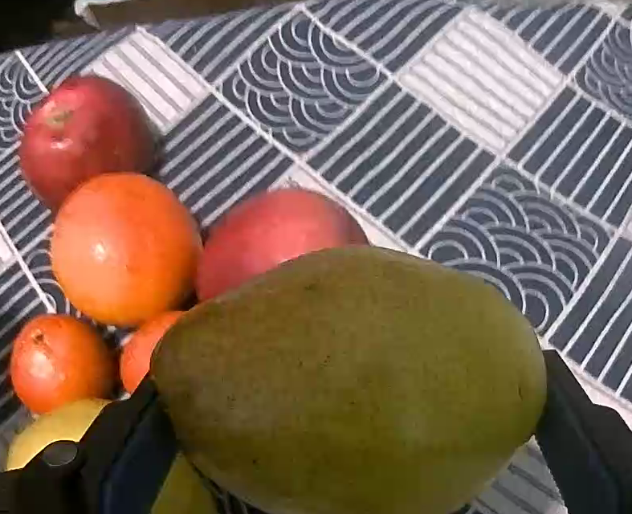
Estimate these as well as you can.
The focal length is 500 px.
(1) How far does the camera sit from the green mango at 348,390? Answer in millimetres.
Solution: It's roughly 85 mm from the lens.
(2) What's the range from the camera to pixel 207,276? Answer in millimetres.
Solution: 171 mm from the camera.
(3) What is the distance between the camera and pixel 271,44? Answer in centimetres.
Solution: I'd estimate 26.9 cm.
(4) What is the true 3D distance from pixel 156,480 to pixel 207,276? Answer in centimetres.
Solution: Just about 8.8 cm.
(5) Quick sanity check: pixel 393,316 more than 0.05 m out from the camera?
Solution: Yes.
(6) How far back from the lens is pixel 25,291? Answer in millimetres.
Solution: About 231 mm.
